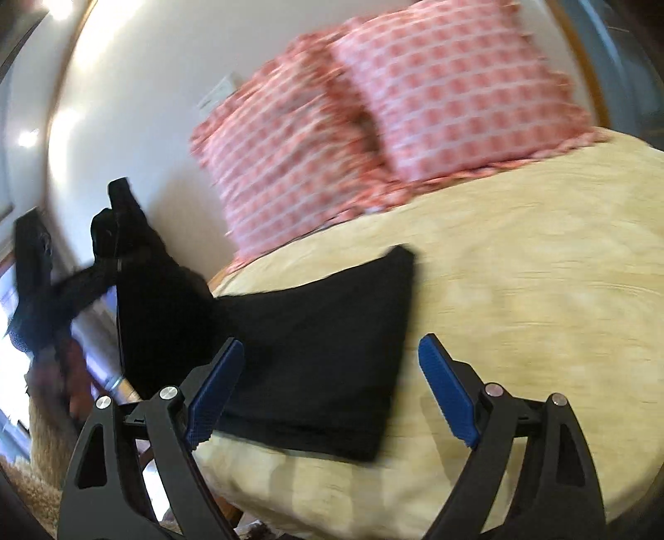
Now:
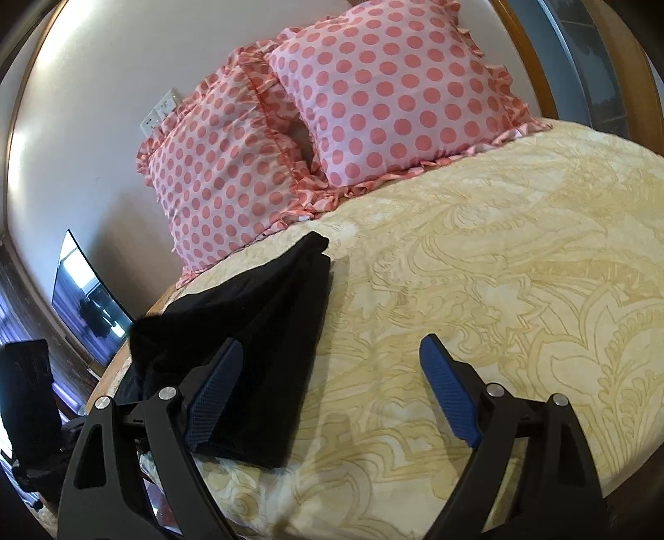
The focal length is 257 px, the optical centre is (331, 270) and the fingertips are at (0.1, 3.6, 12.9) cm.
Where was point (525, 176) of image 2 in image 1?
[596, 187]
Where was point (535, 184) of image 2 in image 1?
[606, 196]
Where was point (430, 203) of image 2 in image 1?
[508, 205]
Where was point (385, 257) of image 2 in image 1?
[470, 256]
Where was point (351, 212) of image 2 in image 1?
[426, 208]
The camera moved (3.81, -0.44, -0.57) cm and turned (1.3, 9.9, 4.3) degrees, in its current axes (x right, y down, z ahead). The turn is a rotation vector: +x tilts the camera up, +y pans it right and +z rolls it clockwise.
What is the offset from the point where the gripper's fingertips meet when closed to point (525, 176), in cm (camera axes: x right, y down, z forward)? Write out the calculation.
In image 1: (596, 187)
Lens distortion: too large to triangulate
Estimated depth ≈ 20.4 cm
Right of the camera ≈ 21.0 cm
Down from the camera ≈ -10.2 cm
From the fingertips = (right, down, depth) − fingertips = (21.0, -10.2, 20.4) − (0.1, 3.6, 12.9) = (20.9, -13.8, 7.5) cm
Would closing now pinch that exact spot? no
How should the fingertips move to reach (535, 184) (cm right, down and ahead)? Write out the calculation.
In image 1: (606, 196)
Lens distortion: too large to triangulate
Estimated depth ≈ 18.3 cm
Right of the camera ≈ 20.3 cm
Down from the camera ≈ -8.6 cm
From the fingertips = (right, down, depth) − fingertips = (20.3, -8.6, 18.3) − (0.1, 3.6, 12.9) = (20.2, -12.2, 5.4) cm
Would closing now pinch that exact spot? no
